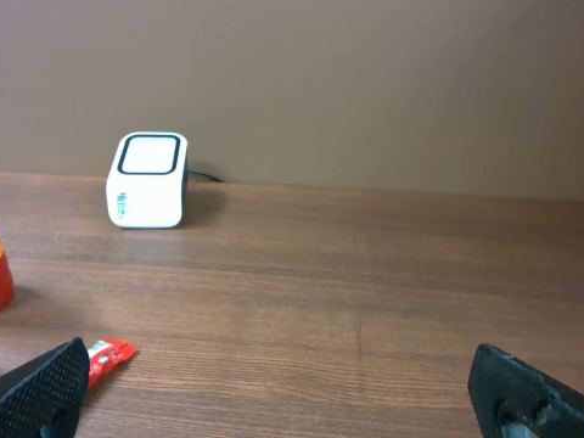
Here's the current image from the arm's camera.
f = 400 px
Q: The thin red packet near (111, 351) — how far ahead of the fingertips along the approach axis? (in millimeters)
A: 163
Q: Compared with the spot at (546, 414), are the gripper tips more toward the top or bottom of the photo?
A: top
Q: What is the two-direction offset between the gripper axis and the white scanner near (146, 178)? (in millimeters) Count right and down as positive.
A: (-163, 83)
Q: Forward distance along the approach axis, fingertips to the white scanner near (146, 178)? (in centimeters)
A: 38.0
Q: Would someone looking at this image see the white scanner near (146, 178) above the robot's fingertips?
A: yes
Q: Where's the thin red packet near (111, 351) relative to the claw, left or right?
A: left
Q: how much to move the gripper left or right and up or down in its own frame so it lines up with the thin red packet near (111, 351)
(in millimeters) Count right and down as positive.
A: (-132, 150)
